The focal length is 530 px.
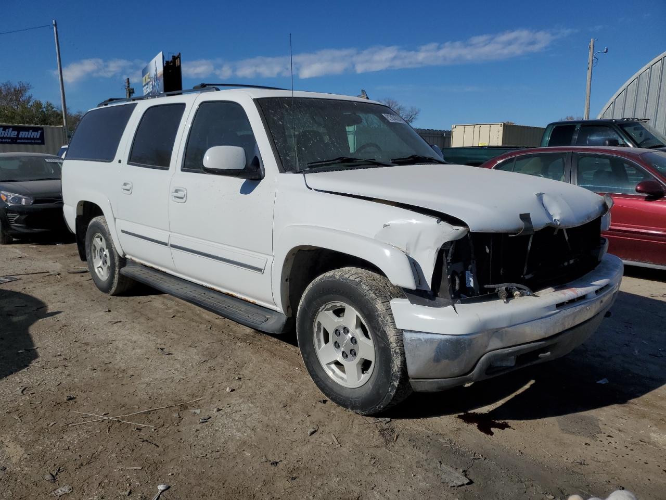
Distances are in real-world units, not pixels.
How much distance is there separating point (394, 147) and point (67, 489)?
314 cm

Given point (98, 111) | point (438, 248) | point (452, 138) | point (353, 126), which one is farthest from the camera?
point (452, 138)

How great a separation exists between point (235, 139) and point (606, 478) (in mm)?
3175

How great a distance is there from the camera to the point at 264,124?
147 inches

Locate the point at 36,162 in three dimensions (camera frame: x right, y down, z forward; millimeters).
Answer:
(-5861, -1724, 10445)

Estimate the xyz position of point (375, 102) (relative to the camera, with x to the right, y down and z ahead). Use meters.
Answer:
(0.38, -1.31, 4.71)

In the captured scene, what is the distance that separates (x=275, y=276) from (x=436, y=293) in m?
1.23

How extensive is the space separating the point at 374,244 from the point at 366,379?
32.6 inches

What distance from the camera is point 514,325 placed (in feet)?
8.78

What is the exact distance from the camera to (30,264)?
7559 mm

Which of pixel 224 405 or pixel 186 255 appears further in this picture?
pixel 186 255

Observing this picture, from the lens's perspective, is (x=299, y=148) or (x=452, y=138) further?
(x=452, y=138)

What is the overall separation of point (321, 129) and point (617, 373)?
111 inches

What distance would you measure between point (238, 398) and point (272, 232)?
1107 millimetres

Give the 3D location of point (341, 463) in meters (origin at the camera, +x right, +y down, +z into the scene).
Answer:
(0.04, 1.11, 2.74)

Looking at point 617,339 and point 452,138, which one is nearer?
point 617,339

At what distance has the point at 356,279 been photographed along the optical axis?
9.68ft

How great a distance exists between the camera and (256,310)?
381 cm

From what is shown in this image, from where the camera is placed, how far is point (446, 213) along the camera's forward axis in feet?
8.91

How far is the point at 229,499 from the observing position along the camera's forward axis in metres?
2.47

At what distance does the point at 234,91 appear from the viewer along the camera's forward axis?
4043 millimetres

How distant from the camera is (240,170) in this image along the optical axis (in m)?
3.57

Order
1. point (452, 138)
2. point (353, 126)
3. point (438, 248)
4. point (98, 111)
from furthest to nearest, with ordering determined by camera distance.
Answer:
1. point (452, 138)
2. point (98, 111)
3. point (353, 126)
4. point (438, 248)
